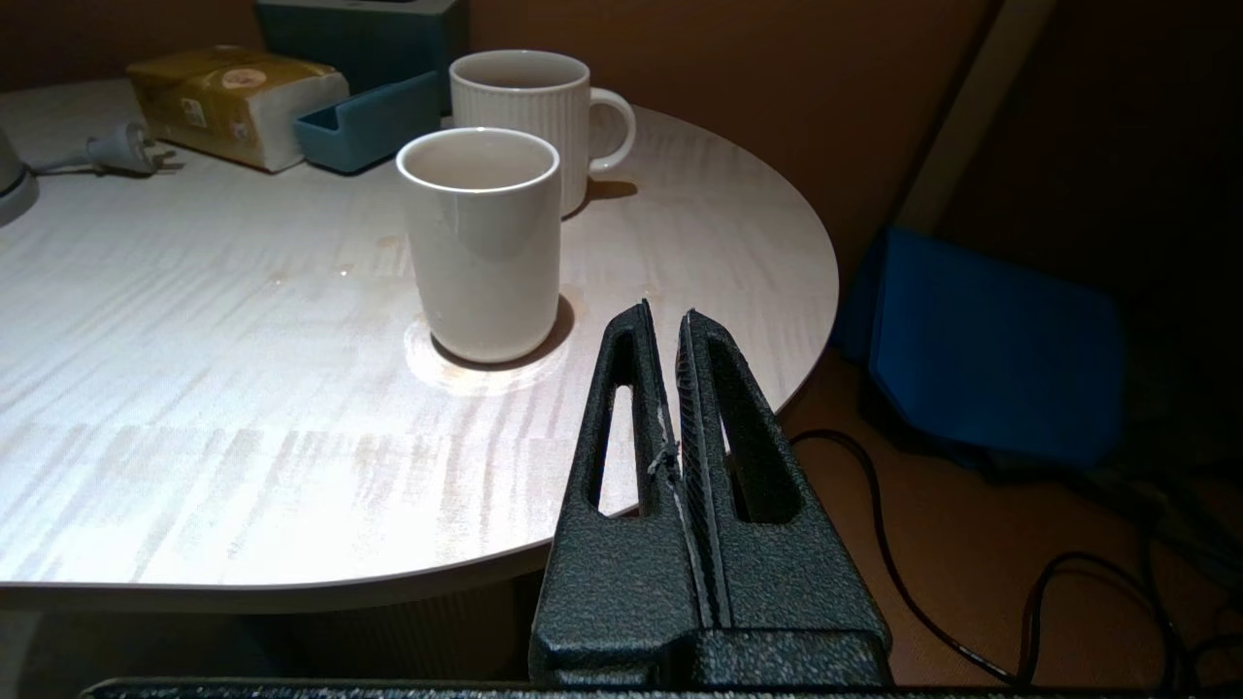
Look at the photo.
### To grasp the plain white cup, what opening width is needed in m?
Approximately 0.068 meters.

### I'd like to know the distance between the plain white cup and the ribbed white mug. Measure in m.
Approximately 0.159 meters.

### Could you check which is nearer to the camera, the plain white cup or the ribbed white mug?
The plain white cup.

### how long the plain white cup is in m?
Approximately 0.115 meters.

